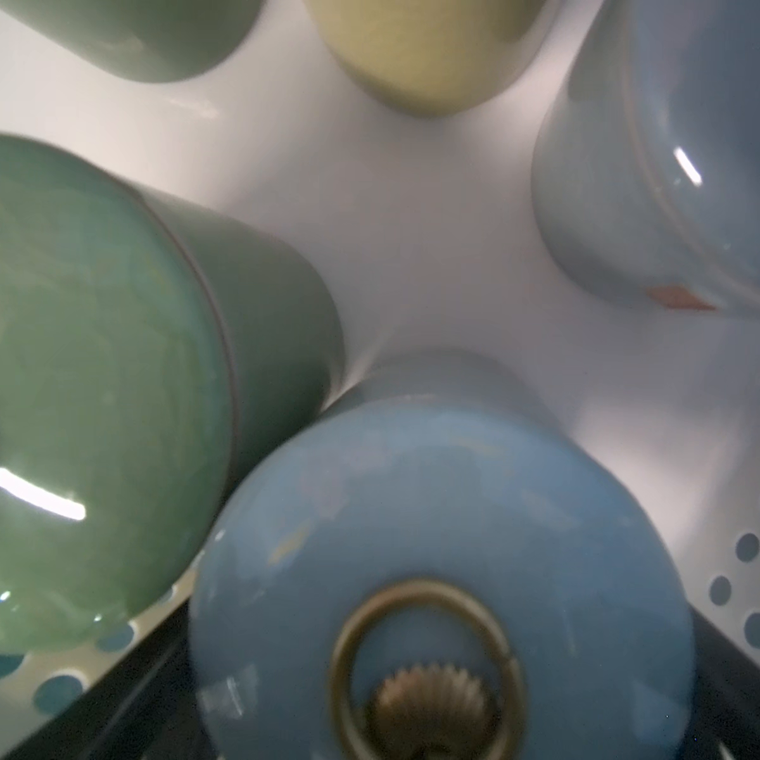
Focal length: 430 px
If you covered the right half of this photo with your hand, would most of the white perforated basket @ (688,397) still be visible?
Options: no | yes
no
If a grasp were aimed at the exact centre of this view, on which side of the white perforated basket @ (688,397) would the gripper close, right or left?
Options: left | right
left
